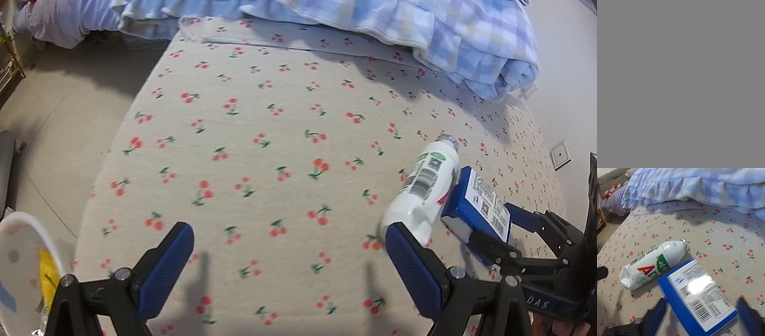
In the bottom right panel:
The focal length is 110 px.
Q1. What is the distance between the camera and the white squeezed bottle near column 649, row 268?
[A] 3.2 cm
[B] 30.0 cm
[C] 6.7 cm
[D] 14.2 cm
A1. D

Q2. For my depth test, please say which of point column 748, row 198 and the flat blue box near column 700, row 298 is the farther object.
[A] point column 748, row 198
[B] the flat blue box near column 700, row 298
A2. A

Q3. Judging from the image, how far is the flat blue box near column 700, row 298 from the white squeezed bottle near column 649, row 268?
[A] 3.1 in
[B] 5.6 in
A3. A

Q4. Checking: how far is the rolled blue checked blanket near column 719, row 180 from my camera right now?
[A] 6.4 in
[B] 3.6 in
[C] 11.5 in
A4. A

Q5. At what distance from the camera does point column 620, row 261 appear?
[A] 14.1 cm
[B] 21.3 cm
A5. B

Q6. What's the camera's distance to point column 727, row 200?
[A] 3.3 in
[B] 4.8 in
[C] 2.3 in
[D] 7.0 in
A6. D

